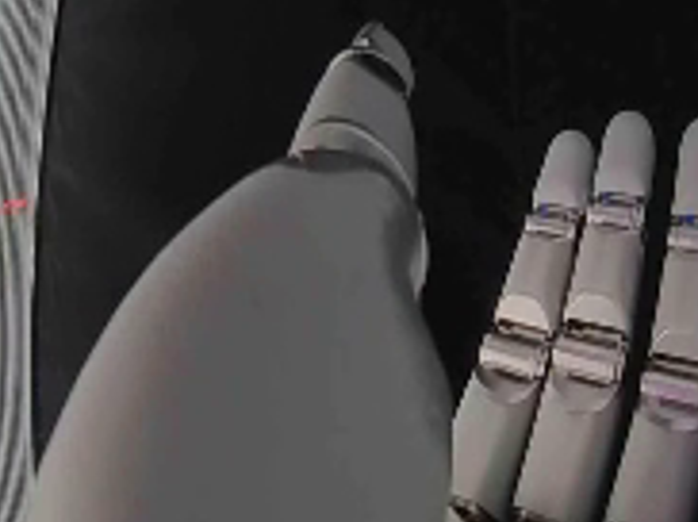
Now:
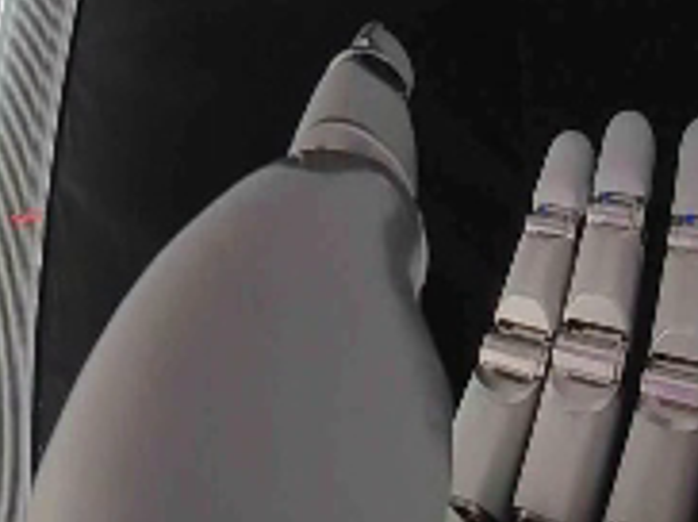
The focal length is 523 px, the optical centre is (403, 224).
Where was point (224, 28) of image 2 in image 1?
[210, 0]
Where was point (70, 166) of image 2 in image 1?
[60, 151]
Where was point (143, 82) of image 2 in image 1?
[130, 60]
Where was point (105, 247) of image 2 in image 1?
[98, 228]
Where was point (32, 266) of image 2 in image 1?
[25, 254]
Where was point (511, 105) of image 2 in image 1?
[499, 56]
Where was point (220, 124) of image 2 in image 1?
[209, 95]
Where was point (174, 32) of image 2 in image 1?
[160, 8]
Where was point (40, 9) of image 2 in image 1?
out of view
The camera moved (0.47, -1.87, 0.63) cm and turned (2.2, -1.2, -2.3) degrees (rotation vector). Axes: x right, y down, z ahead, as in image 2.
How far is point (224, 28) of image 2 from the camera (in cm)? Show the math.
In image 1: (210, 0)
Lens distortion: too large to triangulate
Estimated depth ≈ 78.1 cm
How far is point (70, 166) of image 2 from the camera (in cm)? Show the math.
In image 1: (60, 151)
Lens distortion: too large to triangulate
Estimated depth ≈ 100.2 cm
